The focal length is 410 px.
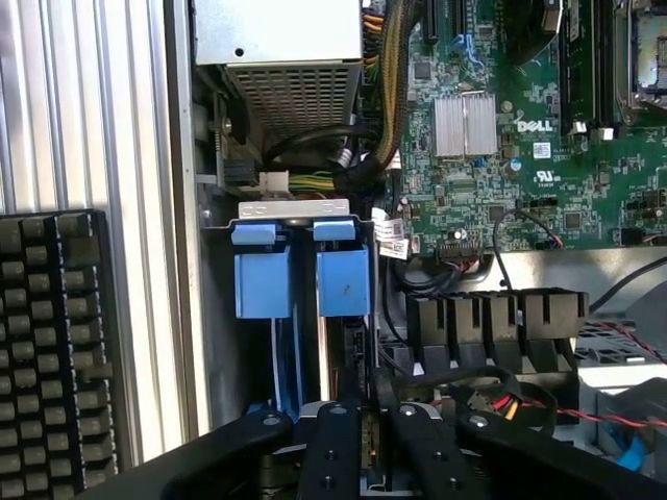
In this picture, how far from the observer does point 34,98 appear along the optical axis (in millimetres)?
317

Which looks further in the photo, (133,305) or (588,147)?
(133,305)

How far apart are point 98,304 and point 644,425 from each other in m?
0.342

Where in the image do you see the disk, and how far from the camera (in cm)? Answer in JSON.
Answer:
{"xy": [344, 284], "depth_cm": 16.8}

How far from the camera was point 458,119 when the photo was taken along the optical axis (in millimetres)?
293

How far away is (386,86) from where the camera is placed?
0.730ft

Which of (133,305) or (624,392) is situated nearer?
(624,392)

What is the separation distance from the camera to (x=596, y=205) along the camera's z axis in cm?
30.8

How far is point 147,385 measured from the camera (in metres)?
0.330

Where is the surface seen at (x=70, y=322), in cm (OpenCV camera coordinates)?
(-18.8, 4.9, 29.1)

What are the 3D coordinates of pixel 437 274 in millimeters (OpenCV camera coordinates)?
(78, 15, 307)

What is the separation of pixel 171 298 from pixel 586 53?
354 mm

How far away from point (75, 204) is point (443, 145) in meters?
0.287

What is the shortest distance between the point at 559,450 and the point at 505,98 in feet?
0.917

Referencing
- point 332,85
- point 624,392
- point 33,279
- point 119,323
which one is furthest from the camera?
point 119,323

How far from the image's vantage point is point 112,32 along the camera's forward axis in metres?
0.317

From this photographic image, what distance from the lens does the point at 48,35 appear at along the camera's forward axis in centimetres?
31.6

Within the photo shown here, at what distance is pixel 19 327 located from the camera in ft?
0.948
